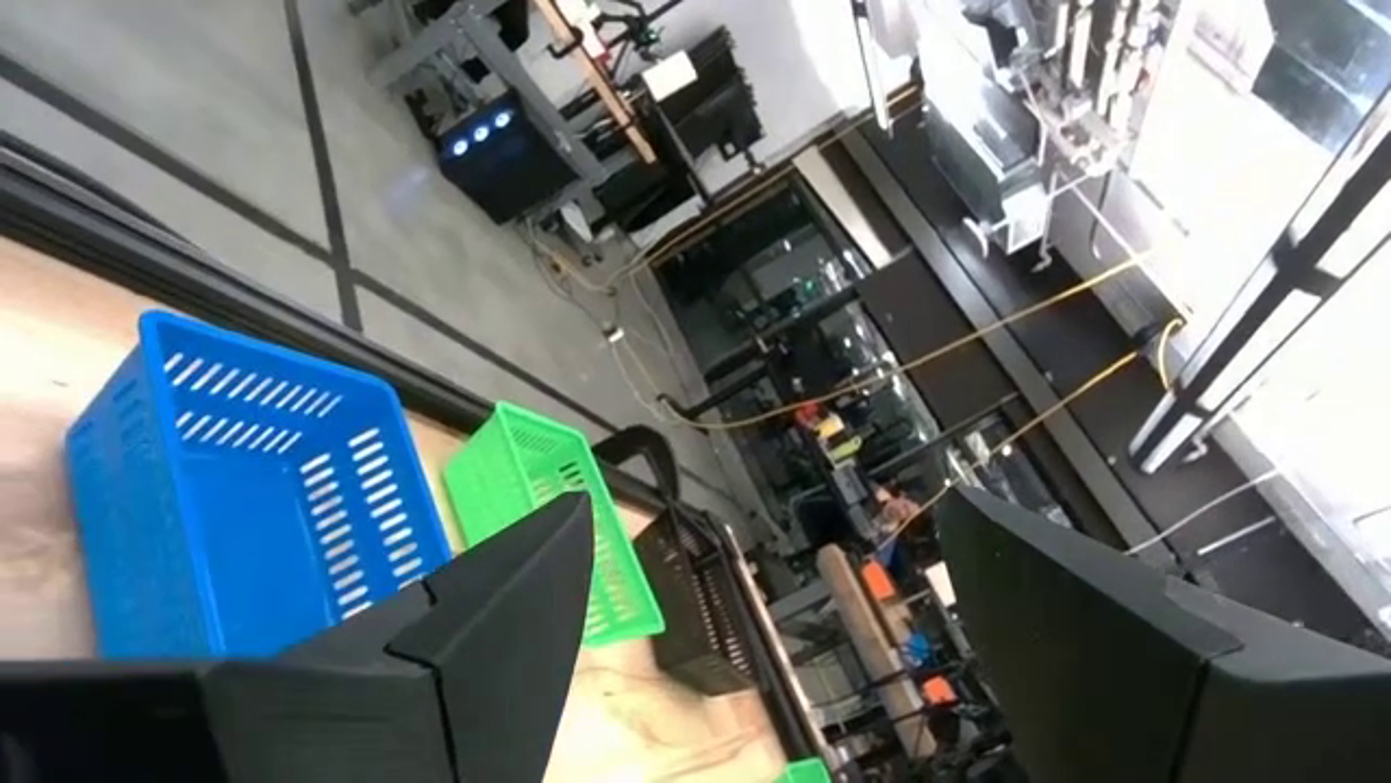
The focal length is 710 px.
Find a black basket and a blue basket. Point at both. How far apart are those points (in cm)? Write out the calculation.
Black basket: at (703, 649), depth ≈ 56.1 cm
Blue basket: at (257, 518), depth ≈ 28.9 cm
Gap across the image ≈ 23.8 cm
Depth gap = 56.1 − 28.9 = 27.2 cm
Straight-line distance = √(gap across the image² + depth gap²) = √(23.8² + 27.2²) = 36.1 cm
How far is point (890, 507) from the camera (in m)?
4.358
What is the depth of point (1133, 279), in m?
4.377
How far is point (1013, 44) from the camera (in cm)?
399.8
